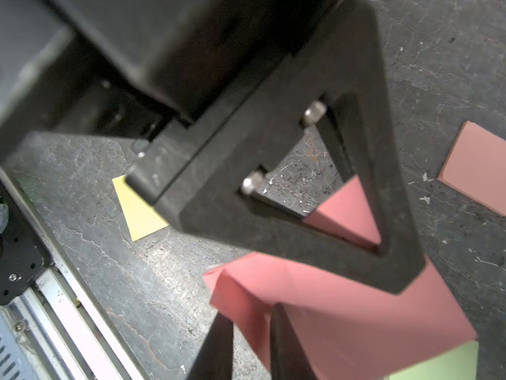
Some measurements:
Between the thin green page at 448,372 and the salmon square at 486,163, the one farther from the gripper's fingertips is the salmon square.
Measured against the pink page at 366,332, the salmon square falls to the right in the image.
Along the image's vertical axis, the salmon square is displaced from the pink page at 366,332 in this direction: up.
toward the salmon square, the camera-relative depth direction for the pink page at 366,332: farther
